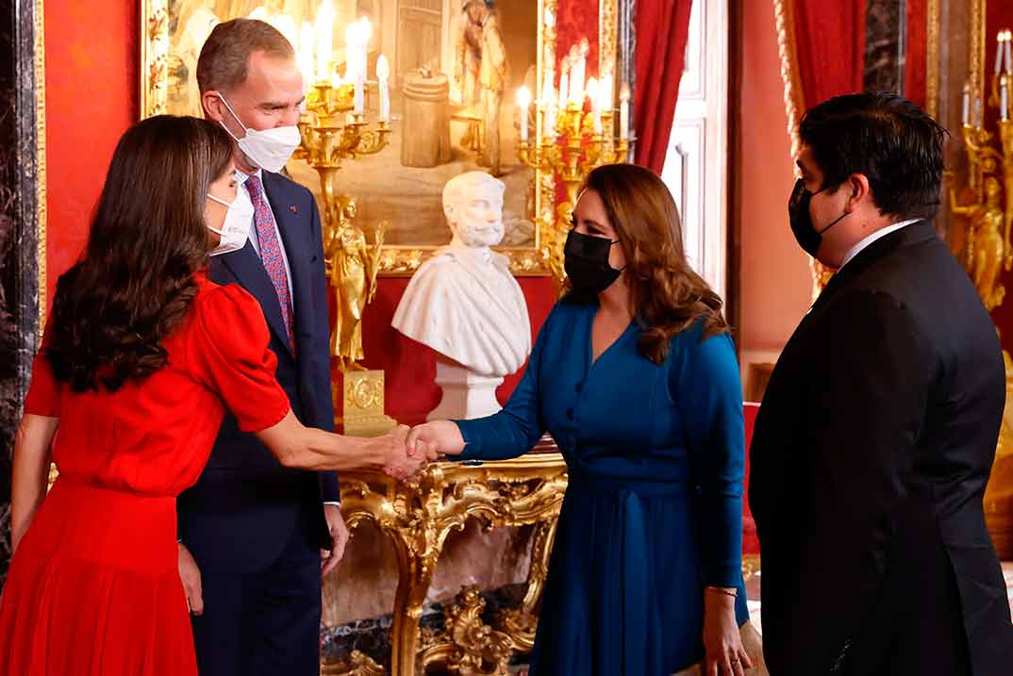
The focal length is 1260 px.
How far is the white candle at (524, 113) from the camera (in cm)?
484.4
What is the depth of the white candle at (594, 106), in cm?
477.5
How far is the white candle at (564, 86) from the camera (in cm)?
478.9
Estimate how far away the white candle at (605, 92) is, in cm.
484.8
